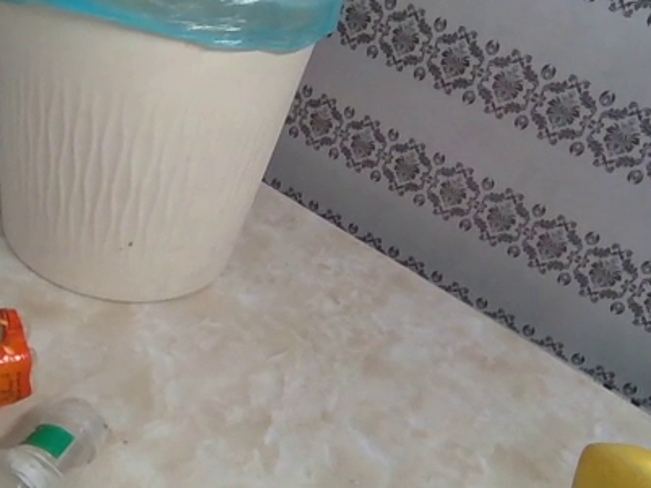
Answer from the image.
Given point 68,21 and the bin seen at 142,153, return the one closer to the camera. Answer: point 68,21
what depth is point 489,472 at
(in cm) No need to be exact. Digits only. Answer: 51
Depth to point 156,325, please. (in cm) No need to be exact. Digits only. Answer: 52
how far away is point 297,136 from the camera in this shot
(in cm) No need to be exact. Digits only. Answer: 80
